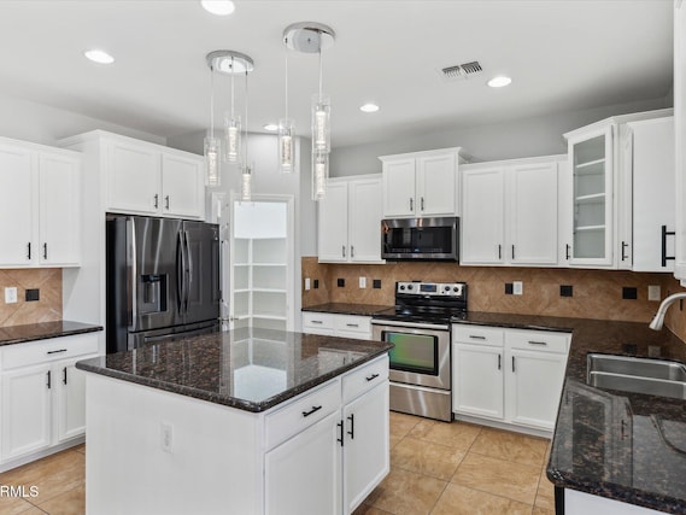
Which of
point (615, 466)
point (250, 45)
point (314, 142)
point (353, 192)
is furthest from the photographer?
point (353, 192)

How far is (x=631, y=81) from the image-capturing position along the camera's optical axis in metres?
3.09

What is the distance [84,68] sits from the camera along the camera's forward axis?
283cm

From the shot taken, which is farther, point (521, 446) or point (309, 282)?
point (309, 282)

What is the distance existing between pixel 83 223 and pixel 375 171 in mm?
2875

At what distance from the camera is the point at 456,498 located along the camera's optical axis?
2.61 meters

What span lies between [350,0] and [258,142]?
250 cm

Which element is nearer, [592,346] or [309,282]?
[592,346]

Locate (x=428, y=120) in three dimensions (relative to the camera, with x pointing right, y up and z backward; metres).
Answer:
(0.79, 1.27, -4.01)

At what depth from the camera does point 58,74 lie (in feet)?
9.57

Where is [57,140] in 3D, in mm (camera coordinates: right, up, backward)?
(-2407, 985, -3623)

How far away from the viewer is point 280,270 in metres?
4.58

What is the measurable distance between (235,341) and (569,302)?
2907 millimetres

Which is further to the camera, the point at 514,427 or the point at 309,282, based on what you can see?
the point at 309,282

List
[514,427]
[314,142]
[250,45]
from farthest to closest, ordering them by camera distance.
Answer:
[514,427]
[250,45]
[314,142]

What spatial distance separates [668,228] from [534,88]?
4.37 ft

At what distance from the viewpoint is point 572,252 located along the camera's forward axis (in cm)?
342

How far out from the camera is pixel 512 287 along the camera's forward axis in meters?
4.08

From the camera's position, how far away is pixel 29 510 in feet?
8.06

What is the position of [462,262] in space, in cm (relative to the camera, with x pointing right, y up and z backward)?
(111, -4, -406)

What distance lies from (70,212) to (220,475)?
274 centimetres

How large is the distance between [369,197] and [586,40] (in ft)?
7.87

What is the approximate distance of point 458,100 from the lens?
3.50 m
